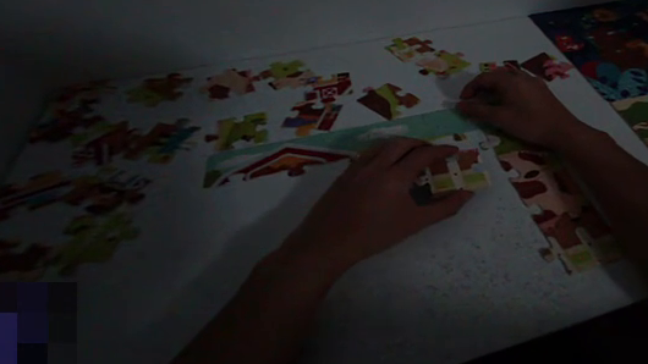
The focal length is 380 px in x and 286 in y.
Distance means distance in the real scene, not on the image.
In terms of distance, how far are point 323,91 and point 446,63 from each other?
14.9 cm

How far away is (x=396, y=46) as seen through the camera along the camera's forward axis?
0.466m

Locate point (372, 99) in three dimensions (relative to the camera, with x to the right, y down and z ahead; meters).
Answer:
(0.046, -0.118, 0.427)

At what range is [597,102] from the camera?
0.327 m

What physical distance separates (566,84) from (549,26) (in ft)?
0.493

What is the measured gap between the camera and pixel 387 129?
395 millimetres

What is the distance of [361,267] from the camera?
0.327 m

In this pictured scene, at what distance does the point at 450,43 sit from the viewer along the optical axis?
44.7 cm

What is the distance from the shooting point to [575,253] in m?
0.271

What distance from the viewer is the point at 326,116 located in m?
0.431

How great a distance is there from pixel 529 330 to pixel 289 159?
0.916 ft

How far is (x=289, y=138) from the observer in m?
0.429

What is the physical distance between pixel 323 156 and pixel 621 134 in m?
0.295

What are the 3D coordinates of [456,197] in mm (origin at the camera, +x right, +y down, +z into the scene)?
(103, 21, 314)

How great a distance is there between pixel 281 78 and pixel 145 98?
148 millimetres

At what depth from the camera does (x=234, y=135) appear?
1.490ft

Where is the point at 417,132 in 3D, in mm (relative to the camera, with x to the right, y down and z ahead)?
(85, -62, 380)

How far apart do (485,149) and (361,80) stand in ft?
0.634
